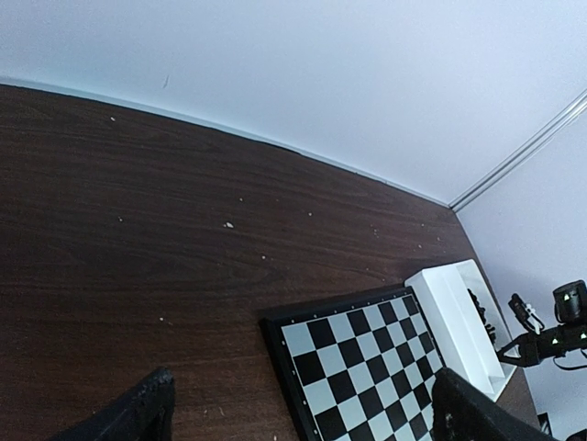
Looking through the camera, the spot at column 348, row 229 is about forty-nine centimetres away.
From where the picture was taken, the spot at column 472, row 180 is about eighty-two centimetres away.
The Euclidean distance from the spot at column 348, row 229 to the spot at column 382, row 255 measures seven centimetres.
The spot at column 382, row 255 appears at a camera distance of fifty centimetres.
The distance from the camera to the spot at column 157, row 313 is twenty-five centimetres.
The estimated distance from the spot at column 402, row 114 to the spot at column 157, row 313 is fifty-three centimetres.
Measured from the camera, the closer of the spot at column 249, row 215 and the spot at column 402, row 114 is the spot at column 249, row 215.
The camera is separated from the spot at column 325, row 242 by forty-four centimetres.
